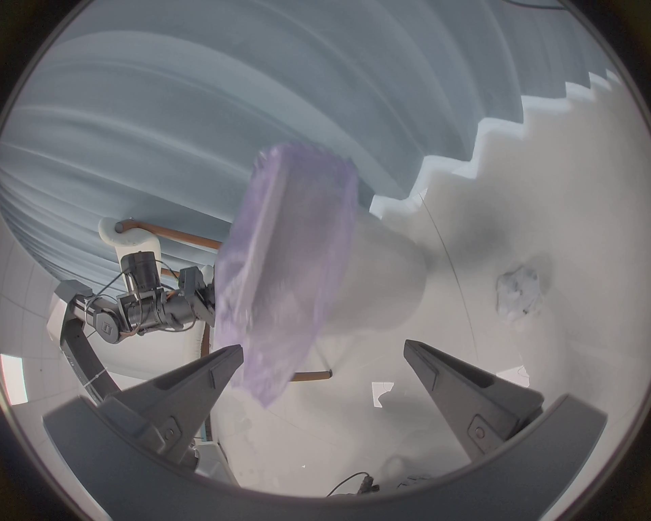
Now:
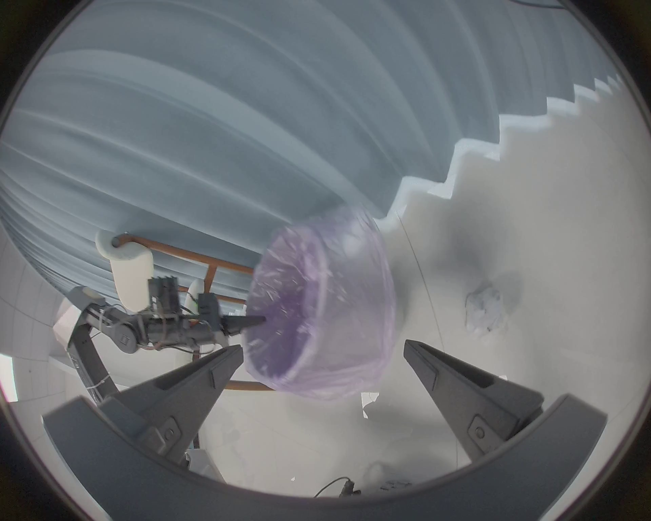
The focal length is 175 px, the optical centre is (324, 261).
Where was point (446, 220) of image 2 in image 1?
[472, 200]
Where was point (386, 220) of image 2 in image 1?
[407, 201]
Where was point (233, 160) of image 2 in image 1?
[246, 134]
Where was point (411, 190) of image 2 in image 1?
[434, 170]
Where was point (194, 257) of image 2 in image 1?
[203, 243]
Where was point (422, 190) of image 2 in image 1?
[446, 170]
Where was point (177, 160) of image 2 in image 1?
[186, 135]
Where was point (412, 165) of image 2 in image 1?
[435, 143]
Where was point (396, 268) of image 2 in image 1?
[420, 250]
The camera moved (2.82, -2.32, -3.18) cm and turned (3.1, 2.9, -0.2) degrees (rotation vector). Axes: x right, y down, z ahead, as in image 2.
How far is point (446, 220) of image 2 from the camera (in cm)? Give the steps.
Same point in image 1: (472, 200)
Lens distortion: too large to triangulate
Depth ≈ 38.7 cm
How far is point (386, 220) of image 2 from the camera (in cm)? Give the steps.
Same point in image 1: (407, 201)
Lens distortion: too large to triangulate
Depth ≈ 53.4 cm
